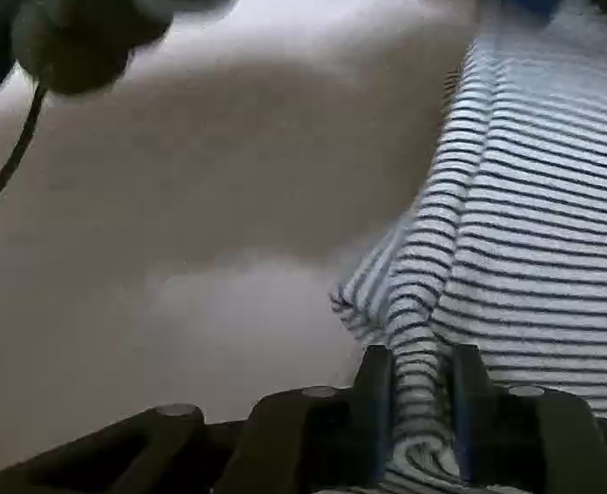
[request] Which is closer: the spot at column 265, row 385, the spot at column 177, row 230?
[reply] the spot at column 265, row 385
[request] hey which is further back, the spot at column 364, row 415 or the spot at column 222, row 91
[reply] the spot at column 222, row 91
[request] 10 cm — is the spot at column 19, row 409 closer than that to the camera?
[reply] no
[request] What's the range from the camera to the spot at column 114, row 320? (in centimetres)
[reply] 22.7 cm
[request] Please report the distance between the lens and the spot at column 277, row 91. (in centimetres)
[reply] 29.6 cm
